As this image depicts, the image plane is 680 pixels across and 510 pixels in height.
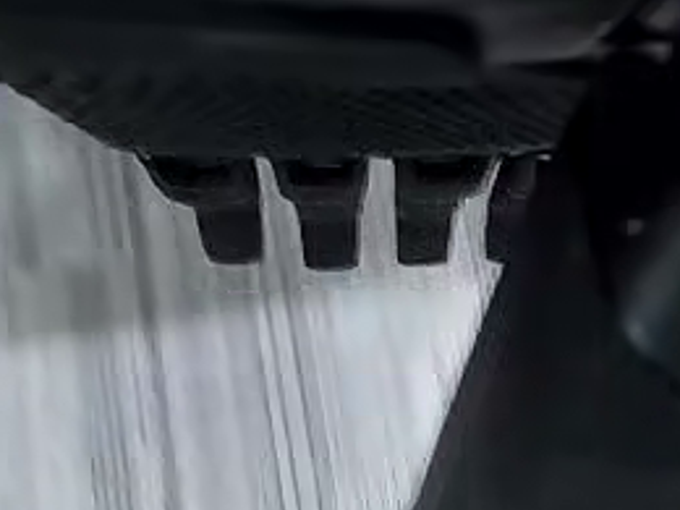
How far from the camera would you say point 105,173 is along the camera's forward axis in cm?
64.5

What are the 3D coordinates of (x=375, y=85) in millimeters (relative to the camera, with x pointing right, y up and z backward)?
(3, 13, -65)

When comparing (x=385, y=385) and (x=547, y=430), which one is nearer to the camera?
(x=547, y=430)

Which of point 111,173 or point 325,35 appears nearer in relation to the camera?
point 325,35

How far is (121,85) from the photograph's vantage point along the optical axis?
6.7 centimetres

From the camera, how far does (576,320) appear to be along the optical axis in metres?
0.054

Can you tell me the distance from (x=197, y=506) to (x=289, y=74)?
54.8 centimetres

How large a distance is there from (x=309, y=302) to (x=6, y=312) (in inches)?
8.93

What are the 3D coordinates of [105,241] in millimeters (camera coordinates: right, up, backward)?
(-179, 8, -627)

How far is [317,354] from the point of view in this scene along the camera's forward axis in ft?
1.985

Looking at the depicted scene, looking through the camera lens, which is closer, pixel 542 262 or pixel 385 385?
pixel 542 262

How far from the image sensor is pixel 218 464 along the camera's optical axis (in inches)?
22.66

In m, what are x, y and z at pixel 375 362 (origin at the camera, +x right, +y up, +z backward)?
(0.028, -0.083, -0.604)

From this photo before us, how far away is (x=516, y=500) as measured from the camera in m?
0.059

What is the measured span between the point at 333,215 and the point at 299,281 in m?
0.488

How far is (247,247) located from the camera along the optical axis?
154 mm

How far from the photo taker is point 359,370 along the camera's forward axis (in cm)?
60.2

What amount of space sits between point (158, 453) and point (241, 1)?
0.561 metres

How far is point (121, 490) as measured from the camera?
0.567 meters

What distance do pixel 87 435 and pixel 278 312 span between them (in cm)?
16.8

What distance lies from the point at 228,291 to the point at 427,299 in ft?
0.510
